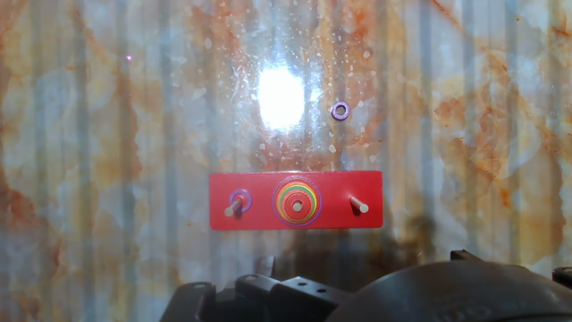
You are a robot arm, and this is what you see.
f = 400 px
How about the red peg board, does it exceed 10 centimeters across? no
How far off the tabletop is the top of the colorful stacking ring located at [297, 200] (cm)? It reaches 6.9 centimeters.
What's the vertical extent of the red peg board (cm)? Its top is 6.7 centimeters up.
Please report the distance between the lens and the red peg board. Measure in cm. It's about 38.6 centimeters away.
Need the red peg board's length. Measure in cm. Somewhere around 17.8 centimeters.
